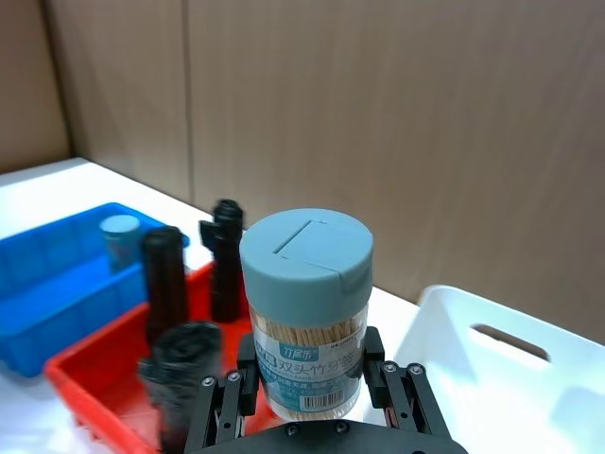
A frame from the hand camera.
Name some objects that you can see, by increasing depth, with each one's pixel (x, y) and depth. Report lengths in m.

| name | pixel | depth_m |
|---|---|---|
| black plastic bag | [185, 354] | 0.239 |
| black bottle | [162, 248] | 0.340 |
| red plastic bin | [95, 376] | 0.363 |
| white plastic bin | [493, 396] | 0.419 |
| blue plastic bin | [58, 286] | 0.510 |

